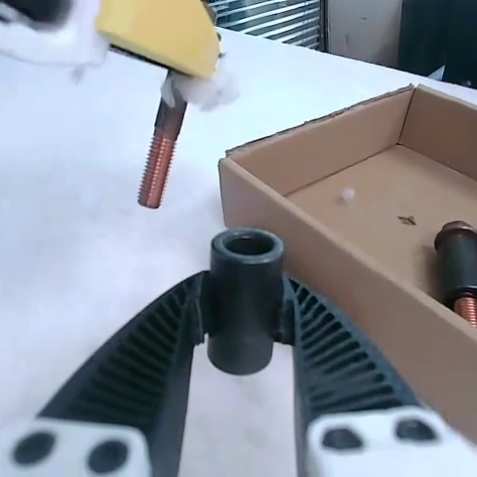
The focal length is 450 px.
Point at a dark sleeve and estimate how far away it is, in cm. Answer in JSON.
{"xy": [246, 312], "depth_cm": 11.5}
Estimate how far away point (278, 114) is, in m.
0.377
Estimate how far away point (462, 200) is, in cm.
26.6
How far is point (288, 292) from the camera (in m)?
0.119
